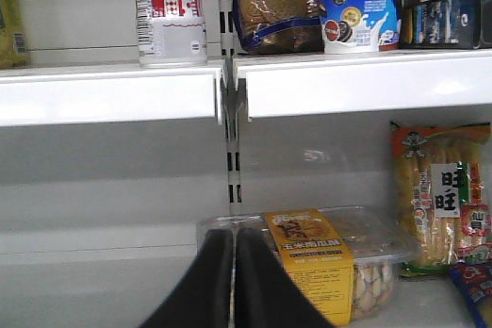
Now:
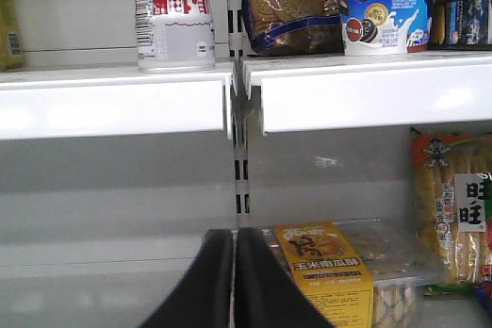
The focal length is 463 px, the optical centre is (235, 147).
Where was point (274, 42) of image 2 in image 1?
[262, 42]
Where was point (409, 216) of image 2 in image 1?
[390, 204]
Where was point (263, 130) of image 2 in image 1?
[248, 116]
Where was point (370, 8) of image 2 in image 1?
[346, 11]
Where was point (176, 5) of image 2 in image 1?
[172, 8]
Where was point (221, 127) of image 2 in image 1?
[212, 115]
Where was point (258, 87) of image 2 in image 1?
[244, 79]
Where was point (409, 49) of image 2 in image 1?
[381, 48]
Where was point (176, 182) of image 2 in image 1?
[172, 173]
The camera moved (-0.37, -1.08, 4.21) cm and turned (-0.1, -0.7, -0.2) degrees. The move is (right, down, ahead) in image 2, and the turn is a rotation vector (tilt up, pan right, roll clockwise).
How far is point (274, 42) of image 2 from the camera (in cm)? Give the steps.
In image 1: (262, 42)
Lens distortion: small
With the camera's turn undone = (262, 42) rotated by (0.1, 0.7, 0.2) degrees = (268, 41)
Shift in x = 268 - 274 = -6 px, too small to triangulate
Estimated depth ≈ 51.4 cm
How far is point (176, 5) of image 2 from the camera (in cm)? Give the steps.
In image 1: (172, 8)
Lens distortion: small
With the camera's turn undone = (172, 8) rotated by (0.1, 0.7, 0.2) degrees = (178, 7)
Shift in x = 178 - 176 = 2 px, too small to triangulate
Estimated depth ≈ 30.3 cm
